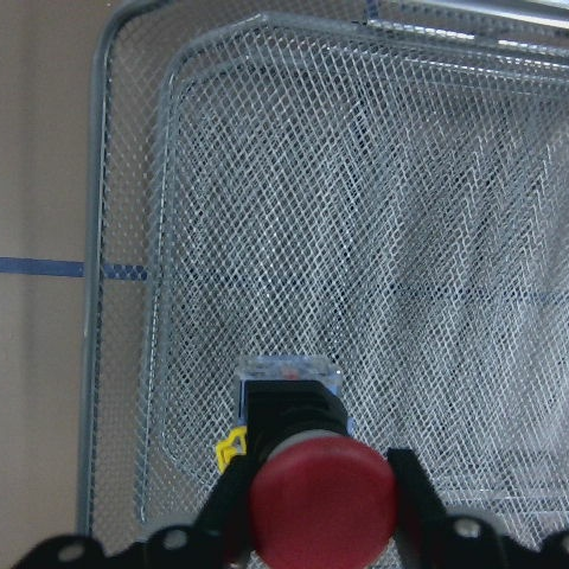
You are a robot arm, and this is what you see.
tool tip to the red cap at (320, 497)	26 millimetres
